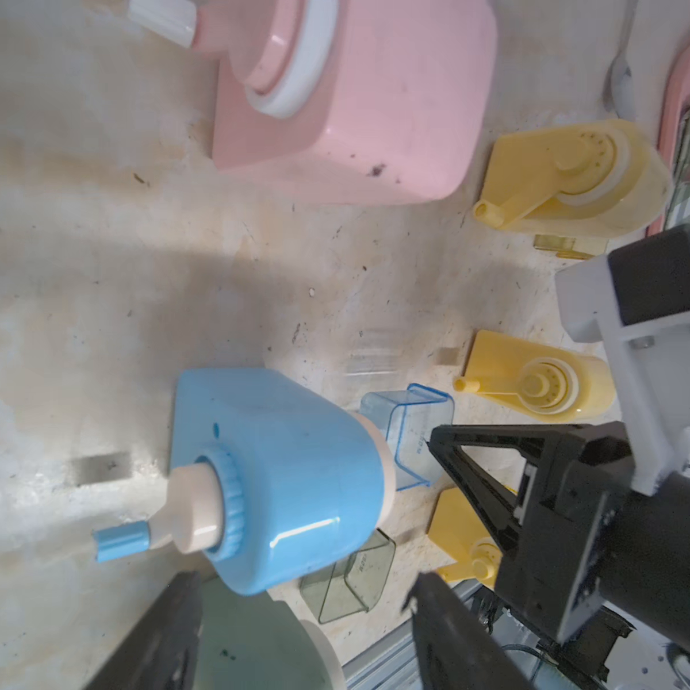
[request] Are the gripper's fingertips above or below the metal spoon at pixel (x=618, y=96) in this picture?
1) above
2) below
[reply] 2
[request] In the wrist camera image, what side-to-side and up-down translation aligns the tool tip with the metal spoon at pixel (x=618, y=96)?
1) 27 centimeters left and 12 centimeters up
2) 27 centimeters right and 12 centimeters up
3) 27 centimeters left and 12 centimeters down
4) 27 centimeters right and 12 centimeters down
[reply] 2
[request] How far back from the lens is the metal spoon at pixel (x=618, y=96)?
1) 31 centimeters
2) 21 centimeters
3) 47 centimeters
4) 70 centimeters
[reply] 1
